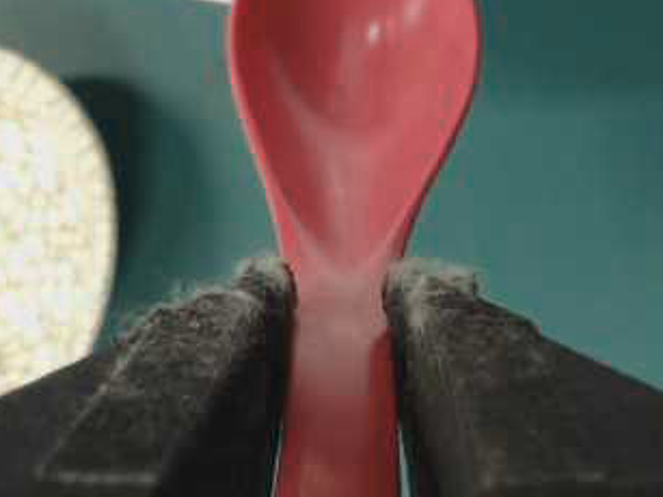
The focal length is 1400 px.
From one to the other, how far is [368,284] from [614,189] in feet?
0.508

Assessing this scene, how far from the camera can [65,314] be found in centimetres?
31.0

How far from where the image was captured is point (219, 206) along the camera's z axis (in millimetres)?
321

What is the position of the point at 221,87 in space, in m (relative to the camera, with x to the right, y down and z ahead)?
(-0.025, -0.037, 0.319)

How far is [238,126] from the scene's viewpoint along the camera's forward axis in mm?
319

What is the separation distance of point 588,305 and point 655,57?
5.7cm

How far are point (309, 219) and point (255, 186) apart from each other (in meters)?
0.147

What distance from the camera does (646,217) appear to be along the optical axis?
0.309 metres

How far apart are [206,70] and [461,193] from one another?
0.064 m

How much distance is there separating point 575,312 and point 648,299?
1.6 cm

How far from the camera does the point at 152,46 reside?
0.320 meters

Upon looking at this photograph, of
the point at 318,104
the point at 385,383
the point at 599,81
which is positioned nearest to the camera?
the point at 385,383

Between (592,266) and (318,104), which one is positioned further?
(592,266)

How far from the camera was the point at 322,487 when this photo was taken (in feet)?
0.501

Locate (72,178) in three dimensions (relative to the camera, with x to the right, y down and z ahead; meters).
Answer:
(-0.056, -0.015, 0.304)

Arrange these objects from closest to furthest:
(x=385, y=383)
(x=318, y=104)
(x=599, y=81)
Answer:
(x=385, y=383), (x=318, y=104), (x=599, y=81)

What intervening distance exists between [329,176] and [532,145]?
0.468 feet

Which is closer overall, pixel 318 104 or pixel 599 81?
pixel 318 104

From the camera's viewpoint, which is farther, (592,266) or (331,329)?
(592,266)

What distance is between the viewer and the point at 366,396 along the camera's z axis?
0.519 ft

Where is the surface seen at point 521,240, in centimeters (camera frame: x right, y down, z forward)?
(4.2, -0.2, 31.3)

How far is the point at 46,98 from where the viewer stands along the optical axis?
296 millimetres

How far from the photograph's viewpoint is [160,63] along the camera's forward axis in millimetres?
320
